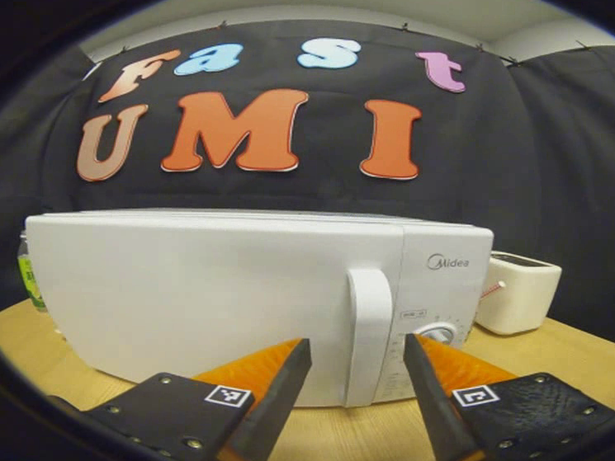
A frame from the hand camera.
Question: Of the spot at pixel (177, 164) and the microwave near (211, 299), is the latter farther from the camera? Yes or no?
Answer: No

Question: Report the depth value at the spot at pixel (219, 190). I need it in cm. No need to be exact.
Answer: 66 cm

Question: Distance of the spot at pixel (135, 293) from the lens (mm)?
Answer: 170 mm

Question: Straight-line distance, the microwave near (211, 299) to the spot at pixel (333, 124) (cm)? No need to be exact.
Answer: 62 cm

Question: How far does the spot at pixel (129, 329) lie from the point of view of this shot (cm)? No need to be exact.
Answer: 17 cm

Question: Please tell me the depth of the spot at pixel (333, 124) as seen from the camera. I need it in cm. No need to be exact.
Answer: 65 cm

